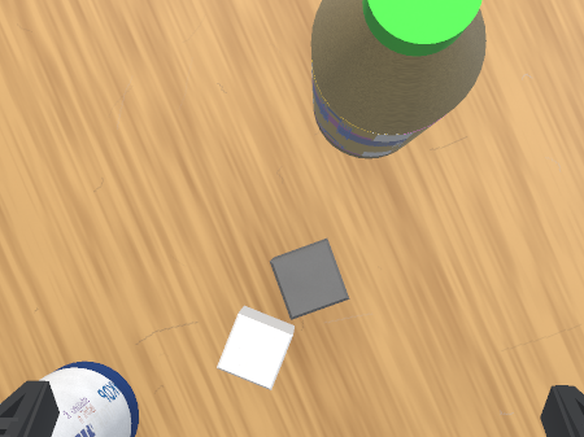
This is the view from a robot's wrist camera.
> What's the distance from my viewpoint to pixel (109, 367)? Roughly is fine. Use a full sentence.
Measured from the camera, pixel (109, 367) is 351 mm away.
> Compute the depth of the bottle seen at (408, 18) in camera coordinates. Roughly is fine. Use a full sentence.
From the lens, the bottle seen at (408, 18) is about 166 mm away.
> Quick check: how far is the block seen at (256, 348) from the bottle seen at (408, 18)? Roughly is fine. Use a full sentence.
The bottle seen at (408, 18) lies at a distance from the block seen at (256, 348) of about 197 mm.
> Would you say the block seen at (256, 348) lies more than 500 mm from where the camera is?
No.
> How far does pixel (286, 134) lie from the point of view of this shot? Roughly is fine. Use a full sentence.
Measured from the camera, pixel (286, 134) is 347 mm away.
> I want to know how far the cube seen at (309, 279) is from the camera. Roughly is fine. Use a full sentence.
The image puts the cube seen at (309, 279) at a depth of 317 mm.
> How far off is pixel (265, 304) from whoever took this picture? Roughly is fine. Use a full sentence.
The distance from the camera to pixel (265, 304) is 348 mm.
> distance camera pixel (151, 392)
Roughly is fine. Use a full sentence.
The camera sees pixel (151, 392) at a depth of 351 mm.
